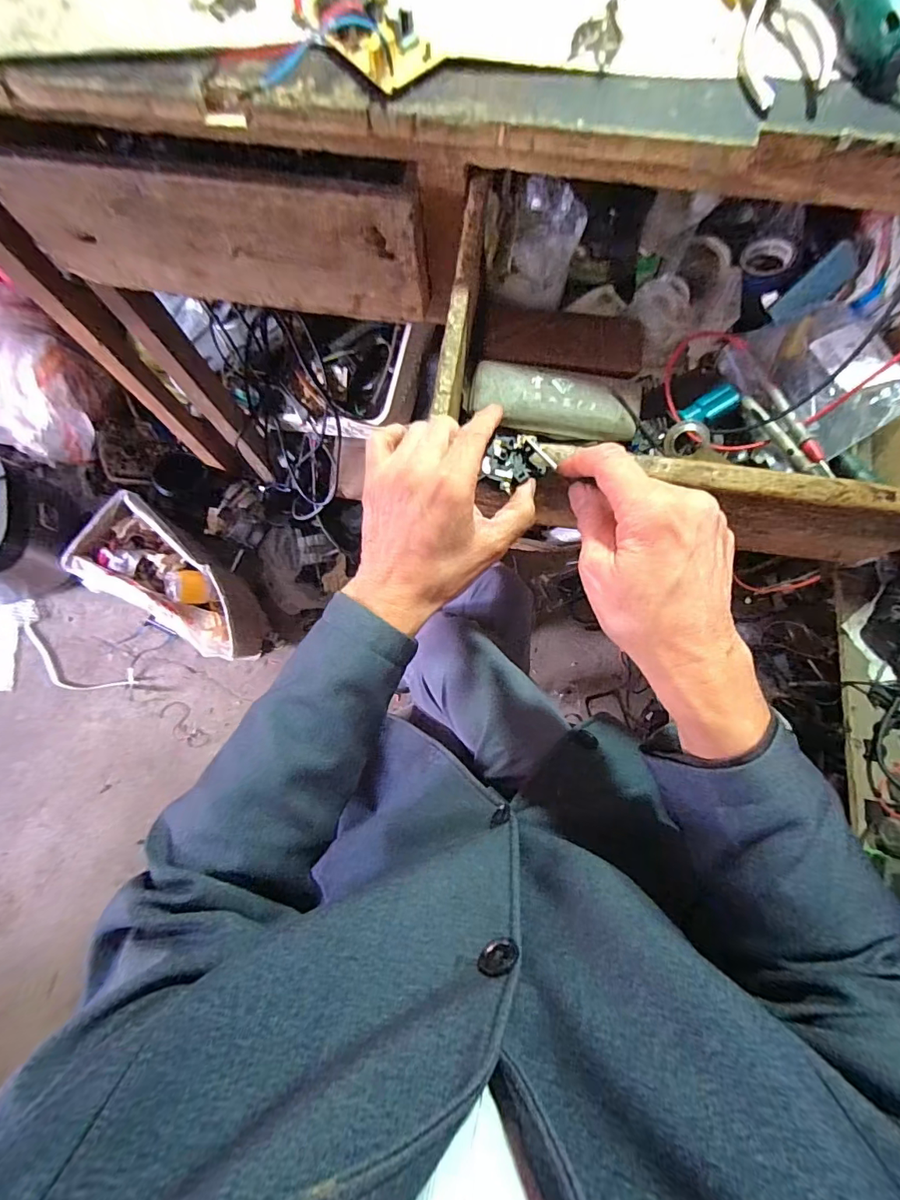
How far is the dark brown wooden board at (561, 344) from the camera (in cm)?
44.2
